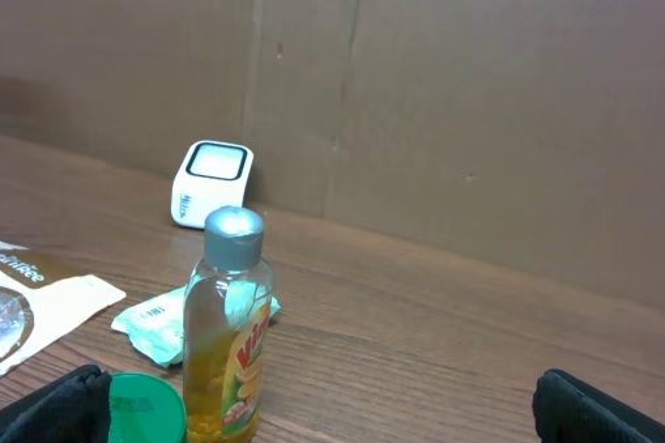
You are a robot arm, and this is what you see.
**Question:** Along the approach axis only, how far from the fingertips to the bottle at column 229, row 286? I need it in inches.
**Answer:** I'd say 5 inches.

**Question:** Give the distance from the end effector fingertips to the green-lidded jar at column 148, row 442. I need it in inches.
**Answer:** Looks like 5 inches.

**Question:** How far across, left or right, is the bottle at column 229, row 286 from the jaws? I need it in inches.
**Answer:** That's 2 inches left.

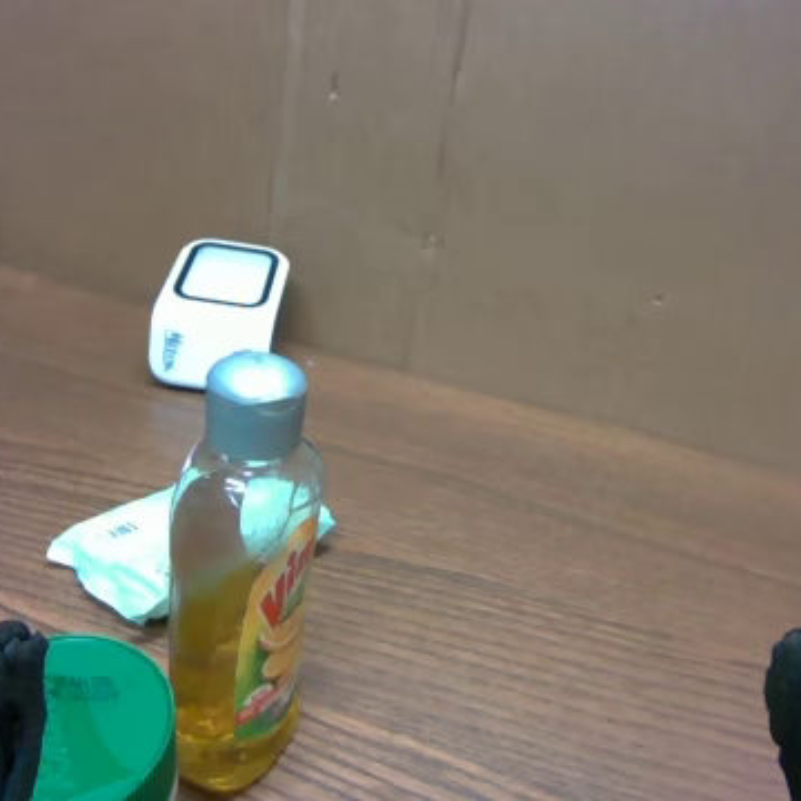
**Question:** Along the approach axis only, how far from the fingertips to the bottle at column 248, row 488? I need it in inches.
**Answer:** I'd say 5 inches.

**Question:** How far across, left or right, is the bottle at column 248, row 488 from the jaws? I need it in inches.
**Answer:** That's 2 inches left.

